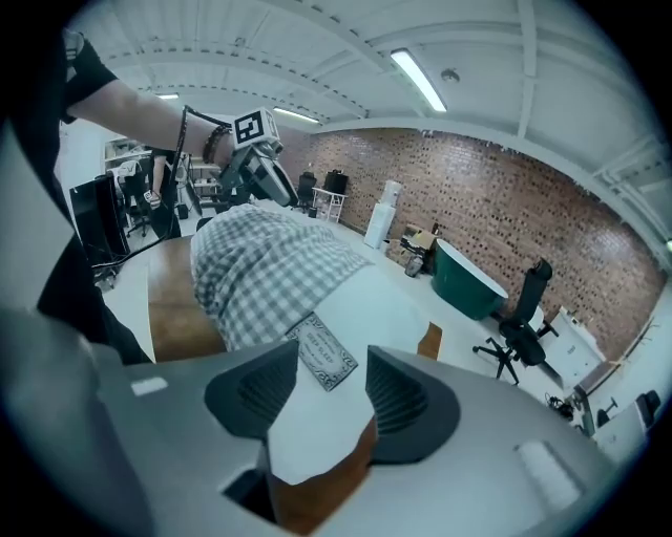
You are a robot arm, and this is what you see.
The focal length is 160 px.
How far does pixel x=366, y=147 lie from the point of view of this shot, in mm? Roughly 3203 mm.
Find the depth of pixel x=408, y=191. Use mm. Pixel x=408, y=191 sits about 2763 mm away.
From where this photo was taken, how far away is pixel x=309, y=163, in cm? Estimated at 472.8 cm.
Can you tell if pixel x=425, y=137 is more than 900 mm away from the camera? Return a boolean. true
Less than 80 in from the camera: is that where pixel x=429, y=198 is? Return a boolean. false
